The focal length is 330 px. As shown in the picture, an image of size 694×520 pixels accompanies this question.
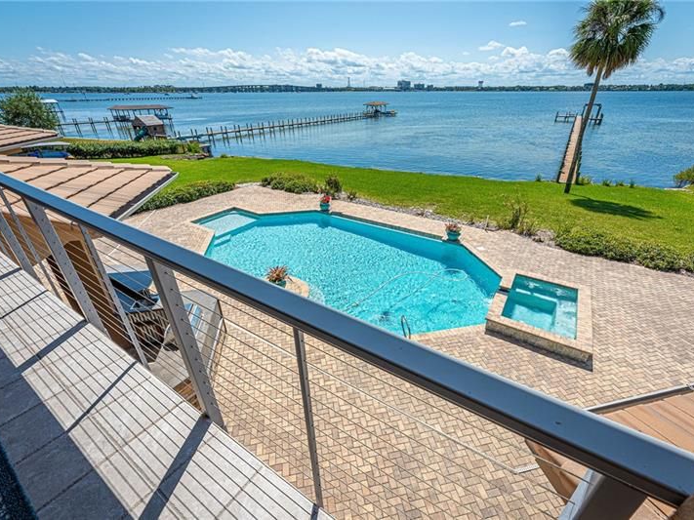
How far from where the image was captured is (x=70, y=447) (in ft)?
6.71

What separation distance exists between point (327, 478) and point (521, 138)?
171ft

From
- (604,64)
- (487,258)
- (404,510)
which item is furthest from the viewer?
(604,64)

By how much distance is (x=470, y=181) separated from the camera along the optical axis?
20179 mm

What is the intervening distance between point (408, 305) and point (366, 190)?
32.6ft

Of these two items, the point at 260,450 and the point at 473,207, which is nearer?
the point at 260,450

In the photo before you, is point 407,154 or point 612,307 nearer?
point 612,307

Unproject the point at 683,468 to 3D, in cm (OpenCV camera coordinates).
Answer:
(59, 36, 55)

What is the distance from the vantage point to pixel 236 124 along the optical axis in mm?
69151

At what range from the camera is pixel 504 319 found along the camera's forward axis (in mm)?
7077

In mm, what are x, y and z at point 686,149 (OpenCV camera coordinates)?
(39211, -12728, 36537)

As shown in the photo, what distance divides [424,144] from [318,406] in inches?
1643

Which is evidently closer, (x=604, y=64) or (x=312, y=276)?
(x=312, y=276)

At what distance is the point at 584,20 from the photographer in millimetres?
14069

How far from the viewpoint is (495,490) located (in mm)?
4198

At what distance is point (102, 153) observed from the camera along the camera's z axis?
31.0m

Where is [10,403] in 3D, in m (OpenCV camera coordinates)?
(-2.21, 0.94, 2.31)

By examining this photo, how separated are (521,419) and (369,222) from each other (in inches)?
508

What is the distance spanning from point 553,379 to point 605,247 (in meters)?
6.79

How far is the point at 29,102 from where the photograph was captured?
35.4 metres

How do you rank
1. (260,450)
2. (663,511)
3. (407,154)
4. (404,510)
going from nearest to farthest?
(663,511) → (404,510) → (260,450) → (407,154)

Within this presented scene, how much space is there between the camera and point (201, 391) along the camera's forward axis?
1.94m

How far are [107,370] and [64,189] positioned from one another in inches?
130
